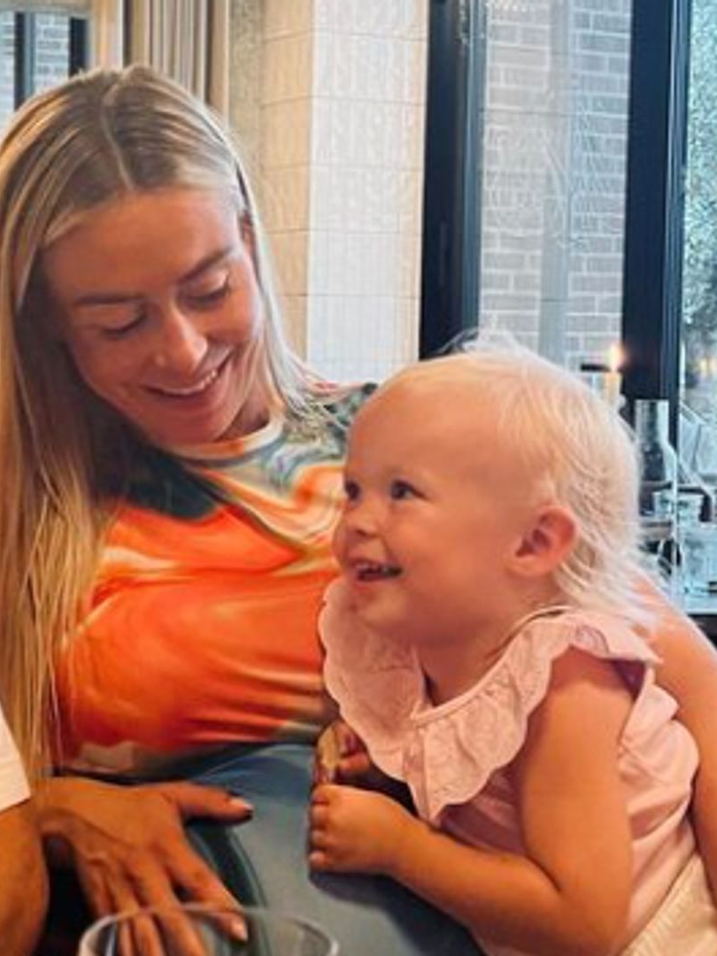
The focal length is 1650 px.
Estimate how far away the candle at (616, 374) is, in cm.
293.6
